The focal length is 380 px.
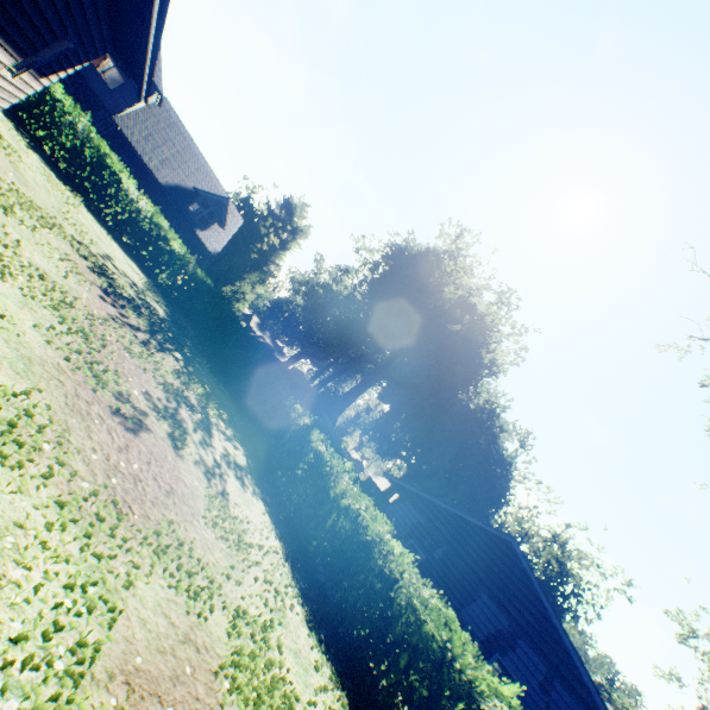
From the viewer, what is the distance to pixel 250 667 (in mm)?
4870

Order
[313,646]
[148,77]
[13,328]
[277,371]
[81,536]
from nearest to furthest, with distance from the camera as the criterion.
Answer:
[81,536] → [13,328] → [313,646] → [148,77] → [277,371]

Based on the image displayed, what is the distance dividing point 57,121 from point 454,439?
46800 mm

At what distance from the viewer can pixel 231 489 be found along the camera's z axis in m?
8.84

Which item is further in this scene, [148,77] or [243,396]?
[243,396]

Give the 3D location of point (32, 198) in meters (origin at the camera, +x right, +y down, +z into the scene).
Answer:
(-9.43, -4.59, 10.89)

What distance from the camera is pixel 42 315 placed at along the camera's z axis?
6.49 metres

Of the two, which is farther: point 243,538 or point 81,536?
point 243,538

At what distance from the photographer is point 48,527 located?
148 inches

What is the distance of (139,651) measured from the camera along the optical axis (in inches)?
142

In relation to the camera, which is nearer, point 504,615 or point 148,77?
point 148,77

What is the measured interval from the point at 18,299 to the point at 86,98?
25273 millimetres

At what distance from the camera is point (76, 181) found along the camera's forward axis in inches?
667

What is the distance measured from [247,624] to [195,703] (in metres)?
1.87

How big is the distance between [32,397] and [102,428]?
113 centimetres

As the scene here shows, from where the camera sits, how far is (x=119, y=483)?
5.25m

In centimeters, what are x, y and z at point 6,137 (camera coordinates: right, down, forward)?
(-1201, -750, 1281)

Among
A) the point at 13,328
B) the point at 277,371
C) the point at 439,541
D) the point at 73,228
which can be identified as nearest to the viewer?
the point at 13,328

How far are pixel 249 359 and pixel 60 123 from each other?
13215 millimetres

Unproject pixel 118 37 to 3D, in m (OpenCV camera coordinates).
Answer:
(-5.49, -7.35, 8.67)

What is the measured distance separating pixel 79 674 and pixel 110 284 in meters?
11.2

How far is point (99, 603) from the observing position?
11.8 ft

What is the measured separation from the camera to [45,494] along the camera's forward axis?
159 inches
